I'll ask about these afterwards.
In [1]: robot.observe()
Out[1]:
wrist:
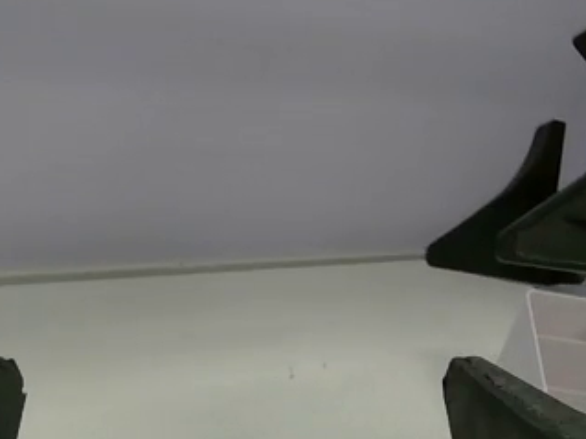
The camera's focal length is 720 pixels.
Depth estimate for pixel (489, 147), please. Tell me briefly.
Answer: The range from the camera to pixel (489, 147) is 103 centimeters.
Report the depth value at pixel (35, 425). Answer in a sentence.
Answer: Relative to the camera, pixel (35, 425) sits at a depth of 58 centimeters.
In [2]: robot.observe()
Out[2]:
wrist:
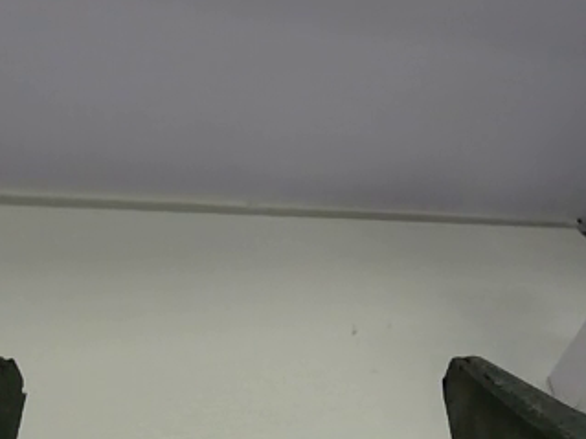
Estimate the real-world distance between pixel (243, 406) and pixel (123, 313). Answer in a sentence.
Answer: The direct distance between pixel (243, 406) and pixel (123, 313) works out to 14 centimeters.
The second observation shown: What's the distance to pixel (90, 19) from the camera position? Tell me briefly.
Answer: Pixel (90, 19) is at a depth of 69 centimeters.
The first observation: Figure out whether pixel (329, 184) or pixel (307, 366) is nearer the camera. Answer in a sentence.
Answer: Between pixel (307, 366) and pixel (329, 184), the one closer to the camera is pixel (307, 366).
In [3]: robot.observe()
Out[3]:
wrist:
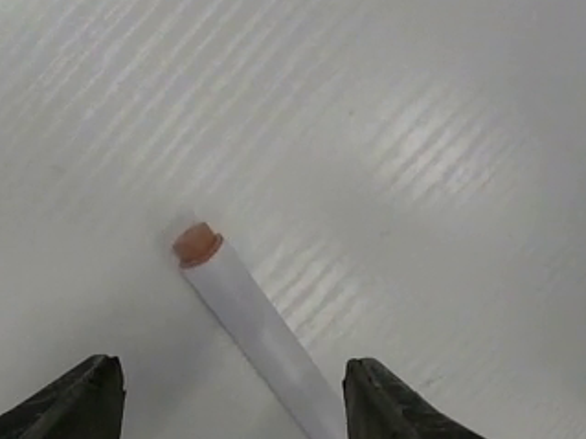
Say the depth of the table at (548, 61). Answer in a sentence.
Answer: From where the picture was taken, the table at (548, 61) is about 21 centimeters away.
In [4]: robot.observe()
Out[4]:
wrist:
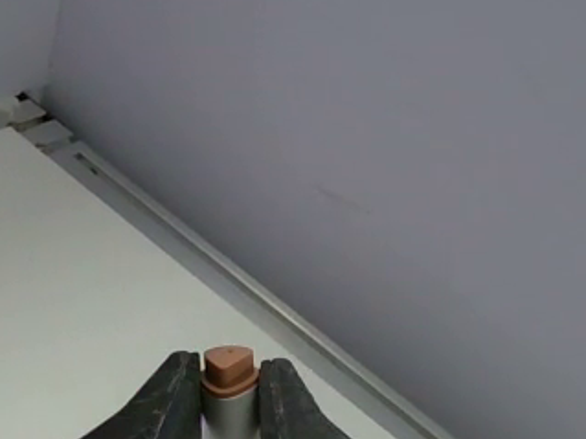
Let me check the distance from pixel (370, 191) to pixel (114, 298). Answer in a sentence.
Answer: A string stretched from pixel (370, 191) to pixel (114, 298) would measure 18 centimeters.
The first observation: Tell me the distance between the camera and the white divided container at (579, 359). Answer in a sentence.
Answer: Along the camera's viewing axis, the white divided container at (579, 359) is 70 centimeters out.
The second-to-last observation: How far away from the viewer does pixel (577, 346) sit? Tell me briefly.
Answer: The depth of pixel (577, 346) is 22 centimeters.
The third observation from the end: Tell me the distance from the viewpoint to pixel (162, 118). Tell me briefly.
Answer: Pixel (162, 118) lies at roughly 77 centimeters from the camera.
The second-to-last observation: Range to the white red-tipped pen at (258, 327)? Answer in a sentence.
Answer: The camera's distance to the white red-tipped pen at (258, 327) comes out to 19 centimeters.
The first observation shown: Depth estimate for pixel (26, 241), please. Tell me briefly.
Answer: The photo places pixel (26, 241) at a depth of 79 centimeters.
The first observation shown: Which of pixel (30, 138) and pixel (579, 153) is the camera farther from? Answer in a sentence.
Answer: Between pixel (30, 138) and pixel (579, 153), the one lying at greater depth is pixel (579, 153).
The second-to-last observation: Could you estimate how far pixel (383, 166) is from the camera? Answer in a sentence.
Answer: Relative to the camera, pixel (383, 166) sits at a depth of 20 centimeters.
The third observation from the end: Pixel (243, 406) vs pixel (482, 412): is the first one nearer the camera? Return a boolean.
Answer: false
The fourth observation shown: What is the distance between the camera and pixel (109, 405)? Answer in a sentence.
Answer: Seen from the camera, pixel (109, 405) lies at a depth of 38 centimeters.
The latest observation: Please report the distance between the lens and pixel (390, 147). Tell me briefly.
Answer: The camera sees pixel (390, 147) at a depth of 46 centimeters.
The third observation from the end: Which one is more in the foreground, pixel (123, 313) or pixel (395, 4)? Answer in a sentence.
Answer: In the comparison between pixel (123, 313) and pixel (395, 4), the closer to the camera is pixel (123, 313).
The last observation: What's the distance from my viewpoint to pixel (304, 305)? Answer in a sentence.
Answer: From where the picture was taken, pixel (304, 305) is about 53 centimeters away.
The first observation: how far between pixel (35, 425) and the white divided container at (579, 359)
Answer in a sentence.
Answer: The segment joining pixel (35, 425) and the white divided container at (579, 359) has a length of 51 centimeters.
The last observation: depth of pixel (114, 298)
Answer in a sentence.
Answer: From where the picture was taken, pixel (114, 298) is about 44 centimeters away.
